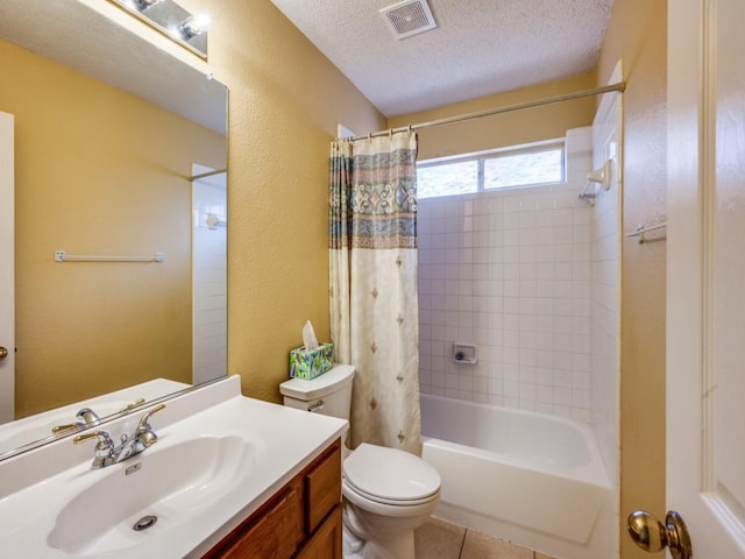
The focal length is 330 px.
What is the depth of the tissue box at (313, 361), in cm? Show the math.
Edge pixels: (288, 361), (334, 361)
Actual size ≈ 21.8 cm
Size in pixels = 334 - 288 = 46 px
Depth = focal length * actual size / size in pixels = 330 * 21.8 / 46 = 156.4 cm
